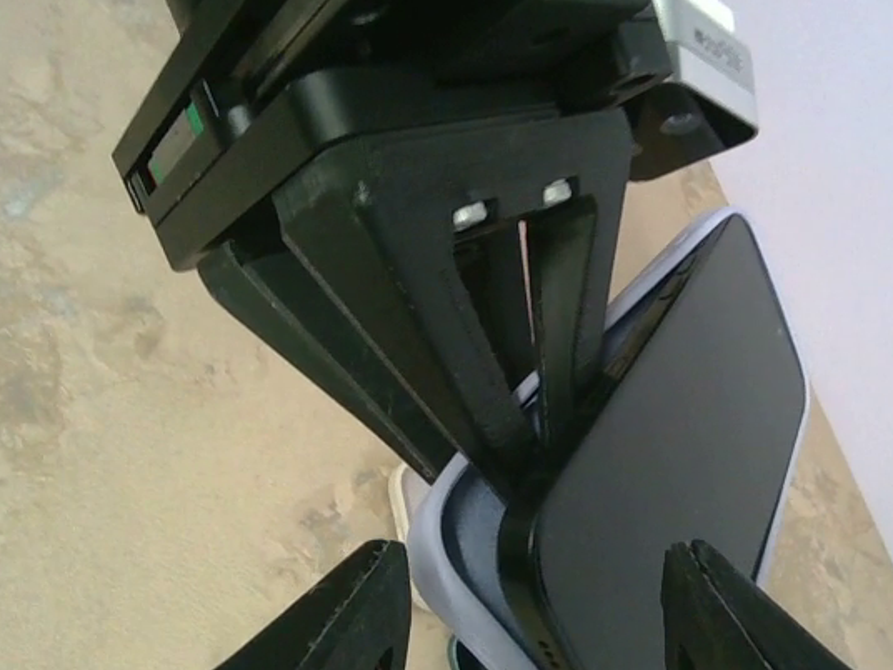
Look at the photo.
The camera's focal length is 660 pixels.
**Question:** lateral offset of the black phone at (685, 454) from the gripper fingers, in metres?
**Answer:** Roughly 0.031 m right for the black phone at (685, 454).

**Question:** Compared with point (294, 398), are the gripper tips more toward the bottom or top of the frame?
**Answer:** The gripper tips are nearer the bottom of the frame than point (294, 398).

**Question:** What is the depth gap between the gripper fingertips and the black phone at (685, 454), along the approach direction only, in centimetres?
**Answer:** 4.4 cm more.

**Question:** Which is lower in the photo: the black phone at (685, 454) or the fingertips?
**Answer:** The fingertips are lower in the photo.

